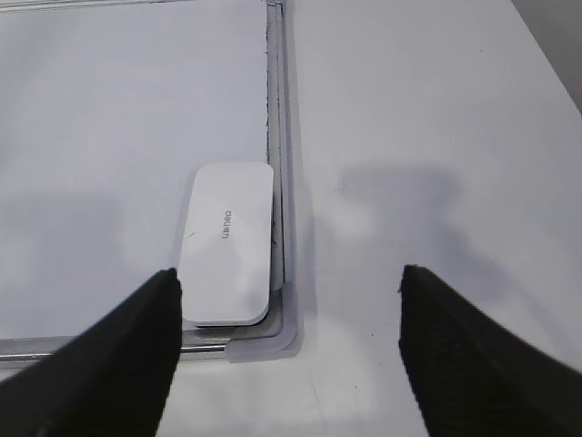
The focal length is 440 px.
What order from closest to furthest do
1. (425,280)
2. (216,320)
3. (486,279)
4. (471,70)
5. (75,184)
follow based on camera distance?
(425,280) → (216,320) → (486,279) → (75,184) → (471,70)

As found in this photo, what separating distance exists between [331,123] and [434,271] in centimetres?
16.7

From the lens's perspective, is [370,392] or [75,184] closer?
[370,392]

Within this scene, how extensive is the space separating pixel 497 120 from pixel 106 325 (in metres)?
0.405

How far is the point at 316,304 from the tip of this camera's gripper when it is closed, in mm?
200

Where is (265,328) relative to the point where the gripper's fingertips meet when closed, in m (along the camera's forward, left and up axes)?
(0.169, 0.016, -0.057)

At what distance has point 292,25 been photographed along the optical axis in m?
0.505

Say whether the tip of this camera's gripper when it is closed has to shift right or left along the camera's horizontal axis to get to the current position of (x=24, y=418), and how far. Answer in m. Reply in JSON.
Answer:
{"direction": "left", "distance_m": 0.035}

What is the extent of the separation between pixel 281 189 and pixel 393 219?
0.305 feet

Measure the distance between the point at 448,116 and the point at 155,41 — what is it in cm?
32.0

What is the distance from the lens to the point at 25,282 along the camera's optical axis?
12.92 inches

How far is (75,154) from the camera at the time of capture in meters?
0.399

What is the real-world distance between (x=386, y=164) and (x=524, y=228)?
0.118 meters

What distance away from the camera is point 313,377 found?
287mm

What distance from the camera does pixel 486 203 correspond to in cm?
36.0

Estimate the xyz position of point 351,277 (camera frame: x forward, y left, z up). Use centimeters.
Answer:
(32.6, -4.3, -5.5)

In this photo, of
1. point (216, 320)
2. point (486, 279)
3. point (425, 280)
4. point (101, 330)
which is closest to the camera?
point (101, 330)

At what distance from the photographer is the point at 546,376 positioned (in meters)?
0.072

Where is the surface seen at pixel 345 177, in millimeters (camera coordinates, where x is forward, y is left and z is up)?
(379, -44, 20)

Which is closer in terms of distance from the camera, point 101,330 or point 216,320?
point 101,330

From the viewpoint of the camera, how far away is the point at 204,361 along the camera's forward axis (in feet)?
0.965

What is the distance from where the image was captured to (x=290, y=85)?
0.449 meters

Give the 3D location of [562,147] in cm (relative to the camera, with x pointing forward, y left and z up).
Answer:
(39.0, -23.3, 4.7)

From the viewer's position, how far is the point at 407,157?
0.391 metres

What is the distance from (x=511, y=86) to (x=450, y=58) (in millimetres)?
67

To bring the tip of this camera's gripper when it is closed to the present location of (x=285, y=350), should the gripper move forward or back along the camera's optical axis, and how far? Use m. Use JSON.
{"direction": "forward", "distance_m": 0.172}

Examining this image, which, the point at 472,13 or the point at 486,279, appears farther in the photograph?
the point at 472,13
